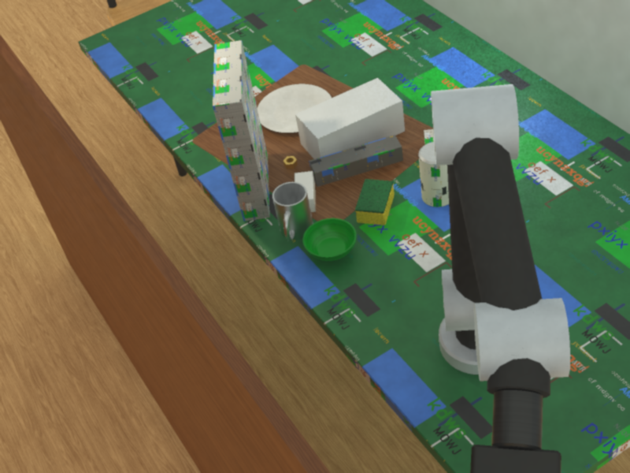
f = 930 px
Compare the depth of the sponge @ (375, 202) and the point at (342, 422); which is closer to the camera?
The sponge @ (375, 202).
Compare the depth of the point at (331, 0) and the bowl @ (329, 239); which is closer to the camera?
The bowl @ (329, 239).
Compare the depth of the point at (284, 282) and the point at (461, 230); which is closer to the camera?
The point at (461, 230).
How far is it from the sponge @ (375, 202) over to the bowl @ (329, 239)?
12 centimeters.
